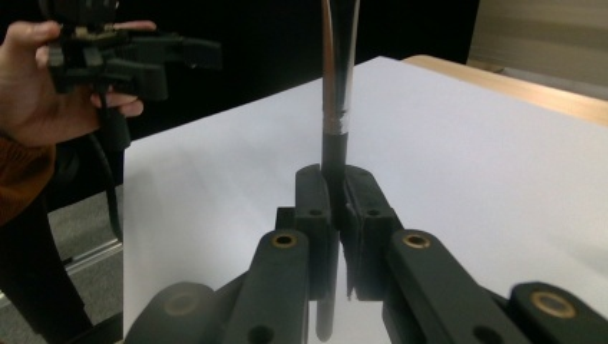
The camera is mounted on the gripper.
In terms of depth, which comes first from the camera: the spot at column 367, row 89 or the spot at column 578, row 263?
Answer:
the spot at column 578, row 263
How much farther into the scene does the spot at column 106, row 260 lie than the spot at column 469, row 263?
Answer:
103.6 centimeters
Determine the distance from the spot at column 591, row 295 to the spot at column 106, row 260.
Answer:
148.5 centimeters
